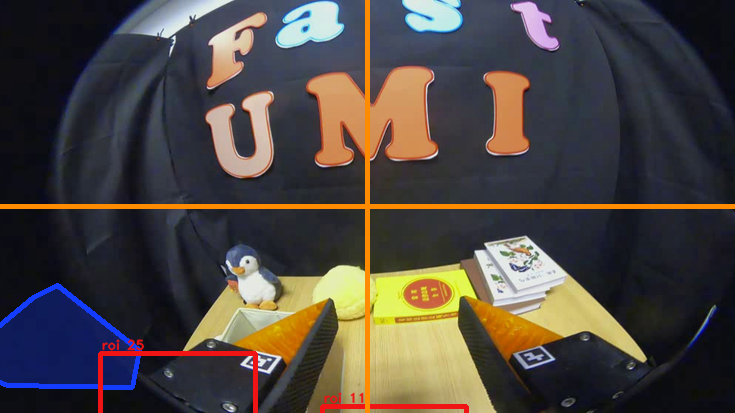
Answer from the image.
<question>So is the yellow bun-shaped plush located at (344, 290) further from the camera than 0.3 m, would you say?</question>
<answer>Yep</answer>
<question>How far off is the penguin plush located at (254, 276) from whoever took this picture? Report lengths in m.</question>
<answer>Maybe 0.598 m.</answer>
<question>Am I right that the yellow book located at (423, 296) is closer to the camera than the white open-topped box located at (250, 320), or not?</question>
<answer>Nope</answer>
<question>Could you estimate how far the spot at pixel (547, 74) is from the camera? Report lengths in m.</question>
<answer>About 0.510 m from the camera.</answer>
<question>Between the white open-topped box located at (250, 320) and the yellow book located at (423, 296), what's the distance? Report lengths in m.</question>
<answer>Close to 0.417 m.</answer>
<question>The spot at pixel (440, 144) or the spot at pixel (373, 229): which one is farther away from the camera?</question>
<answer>The spot at pixel (373, 229) is farther.</answer>
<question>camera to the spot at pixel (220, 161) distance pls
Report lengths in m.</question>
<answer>That's 0.756 m.</answer>
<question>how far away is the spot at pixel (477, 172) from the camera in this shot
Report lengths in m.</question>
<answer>0.672 m from the camera.</answer>
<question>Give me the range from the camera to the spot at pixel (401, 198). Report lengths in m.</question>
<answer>It's about 0.725 m away.</answer>
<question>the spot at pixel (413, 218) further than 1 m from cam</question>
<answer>Nope</answer>
